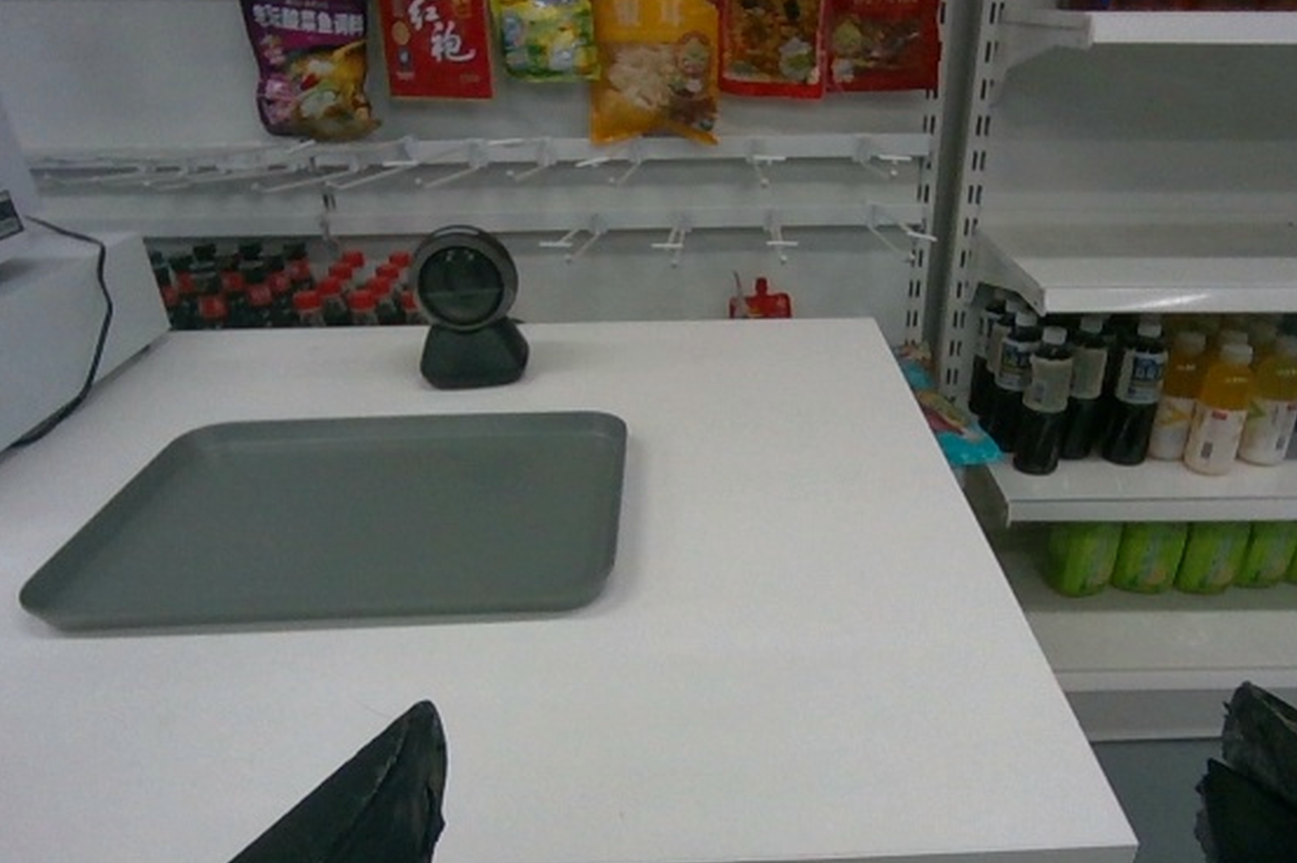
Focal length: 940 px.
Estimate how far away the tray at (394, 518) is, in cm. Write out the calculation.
Physical size ≈ 34.6 cm
Opposite edges: (83, 529), (617, 511)
Size in pixels = √((617 − 83)² + (529 − 511)²) = 534 px
Depth = focal length × physical size ÷ size in pixels = 940 × 34.6 ÷ 534 = 60.9 cm
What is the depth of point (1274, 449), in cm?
135.4
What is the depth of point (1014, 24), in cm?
129.3
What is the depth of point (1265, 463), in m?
1.366
